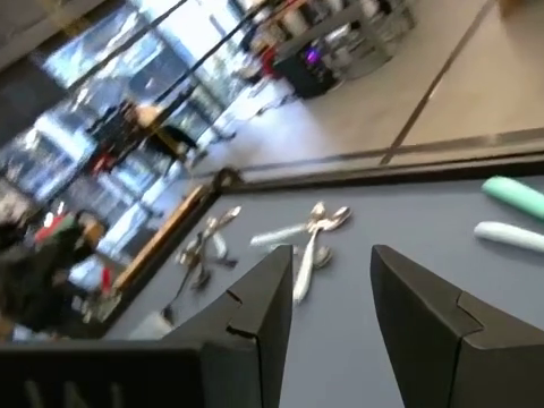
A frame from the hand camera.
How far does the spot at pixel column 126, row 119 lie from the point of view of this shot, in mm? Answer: roughly 4274 millimeters
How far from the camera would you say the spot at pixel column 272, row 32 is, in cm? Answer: roughly 423.6 centimeters
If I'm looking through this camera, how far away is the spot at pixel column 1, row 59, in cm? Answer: roughly 375.4 centimeters
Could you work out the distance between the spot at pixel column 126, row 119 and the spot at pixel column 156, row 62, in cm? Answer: roughly 76.5 centimeters
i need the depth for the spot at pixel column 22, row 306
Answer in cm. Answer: roughly 61.4 centimeters
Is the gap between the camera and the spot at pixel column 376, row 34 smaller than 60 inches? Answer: no
